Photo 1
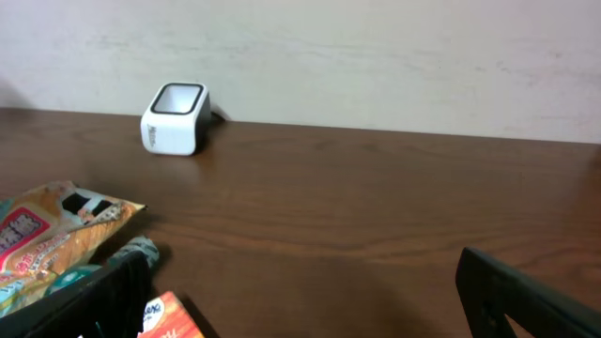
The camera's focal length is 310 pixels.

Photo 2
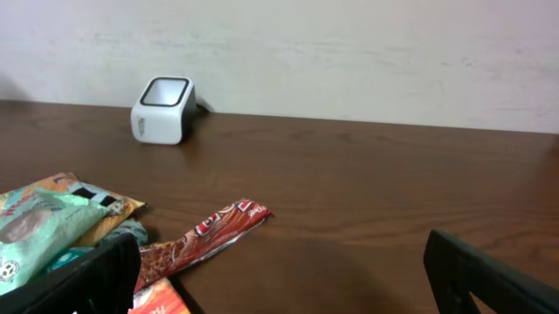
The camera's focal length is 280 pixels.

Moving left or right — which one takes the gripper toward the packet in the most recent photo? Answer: left
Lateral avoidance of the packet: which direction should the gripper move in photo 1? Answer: right
